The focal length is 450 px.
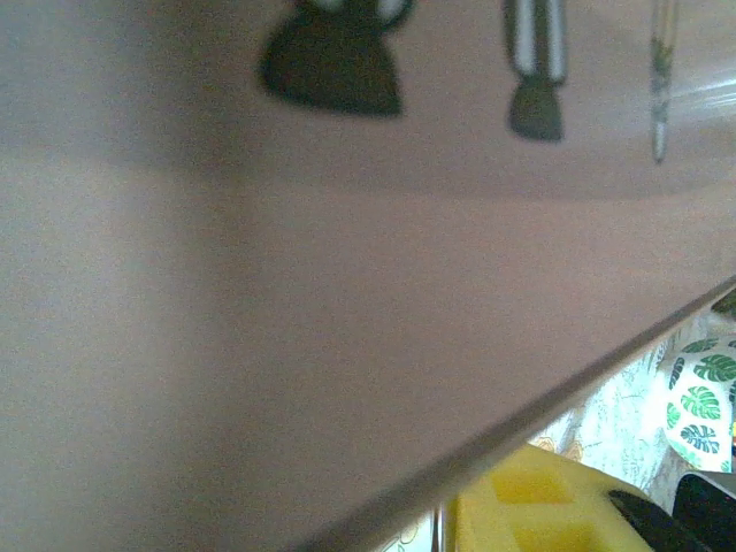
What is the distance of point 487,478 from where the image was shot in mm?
69

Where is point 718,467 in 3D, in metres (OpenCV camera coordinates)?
(0.235, 0.129, 0.301)

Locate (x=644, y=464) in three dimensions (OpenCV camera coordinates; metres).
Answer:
(0.218, 0.150, 0.355)

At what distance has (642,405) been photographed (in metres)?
0.334

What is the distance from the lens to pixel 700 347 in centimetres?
33.2

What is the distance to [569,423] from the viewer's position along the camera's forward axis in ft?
0.800

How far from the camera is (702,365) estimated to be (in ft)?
1.043

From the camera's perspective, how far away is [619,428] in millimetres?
304

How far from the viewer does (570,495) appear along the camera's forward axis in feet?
0.203

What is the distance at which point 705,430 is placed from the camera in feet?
0.994

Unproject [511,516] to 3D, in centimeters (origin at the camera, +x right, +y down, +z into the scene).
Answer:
(1.8, 3.2, 5.9)

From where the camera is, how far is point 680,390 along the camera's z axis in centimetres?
32.2
